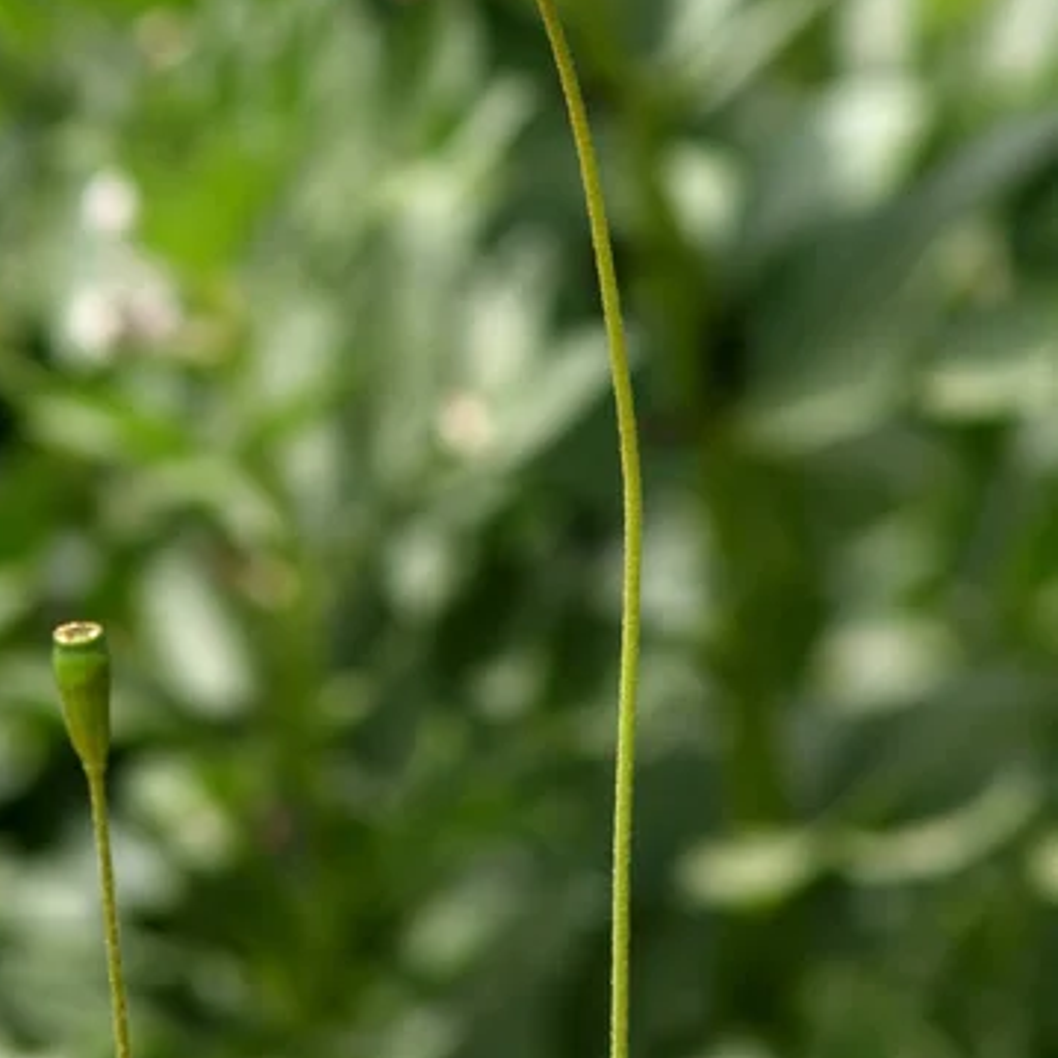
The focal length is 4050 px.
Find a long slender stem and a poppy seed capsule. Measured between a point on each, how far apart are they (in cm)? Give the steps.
Long slender stem: pixel (632, 546), depth ≈ 46.0 cm
Poppy seed capsule: pixel (83, 688), depth ≈ 48.8 cm
Difference across the image ≈ 6.7 cm
Depth difference = 48.8 - 46.0 = 2.8 cm
Total distance = sqrt(difference across the image^2 + depth difference^2) = sqrt(6.7^2 + 2.8^2) = 7.3 cm
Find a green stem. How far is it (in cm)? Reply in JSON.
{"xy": [113, 976], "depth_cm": 48.5}
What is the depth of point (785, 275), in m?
0.94
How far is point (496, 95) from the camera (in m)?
0.94
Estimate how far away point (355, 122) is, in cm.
91.7
